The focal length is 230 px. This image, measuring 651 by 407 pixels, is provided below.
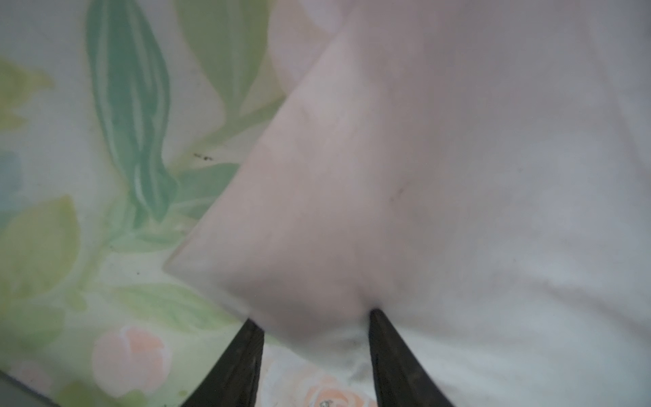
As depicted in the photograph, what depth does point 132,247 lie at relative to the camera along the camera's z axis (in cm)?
8.5

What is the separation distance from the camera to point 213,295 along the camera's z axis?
0.092 m

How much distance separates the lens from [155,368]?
4.06 inches

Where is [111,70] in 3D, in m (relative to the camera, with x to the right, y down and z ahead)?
(-0.062, -0.035, 0.068)

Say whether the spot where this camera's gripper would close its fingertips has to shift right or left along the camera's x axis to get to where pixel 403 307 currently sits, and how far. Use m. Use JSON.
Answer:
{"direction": "right", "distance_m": 0.036}

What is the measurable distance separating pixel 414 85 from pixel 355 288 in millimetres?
71

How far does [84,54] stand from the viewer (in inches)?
2.63

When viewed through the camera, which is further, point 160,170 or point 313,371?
point 313,371

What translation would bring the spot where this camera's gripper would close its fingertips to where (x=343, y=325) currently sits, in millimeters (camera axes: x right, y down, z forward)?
(12, 1, 3)

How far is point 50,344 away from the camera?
0.098 m

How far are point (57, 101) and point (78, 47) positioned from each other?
17 millimetres

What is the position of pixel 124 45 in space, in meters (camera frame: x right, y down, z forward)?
(-0.056, -0.041, 0.066)

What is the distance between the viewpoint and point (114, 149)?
0.075m

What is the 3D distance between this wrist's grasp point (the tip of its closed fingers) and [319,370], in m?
0.026

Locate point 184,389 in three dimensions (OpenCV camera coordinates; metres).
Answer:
(-0.062, 0.085, 0.107)

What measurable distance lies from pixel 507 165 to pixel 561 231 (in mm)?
33

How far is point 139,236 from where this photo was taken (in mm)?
84

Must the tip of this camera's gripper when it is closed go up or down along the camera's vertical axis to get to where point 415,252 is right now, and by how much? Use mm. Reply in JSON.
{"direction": "up", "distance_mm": 31}

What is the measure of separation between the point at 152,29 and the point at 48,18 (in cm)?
2.9

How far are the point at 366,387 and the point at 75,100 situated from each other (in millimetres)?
154

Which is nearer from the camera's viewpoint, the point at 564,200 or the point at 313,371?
the point at 564,200

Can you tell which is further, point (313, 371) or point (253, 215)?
point (313, 371)

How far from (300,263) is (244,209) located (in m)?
0.029

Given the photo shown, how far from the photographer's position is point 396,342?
2.94 inches

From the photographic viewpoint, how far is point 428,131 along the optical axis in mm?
74
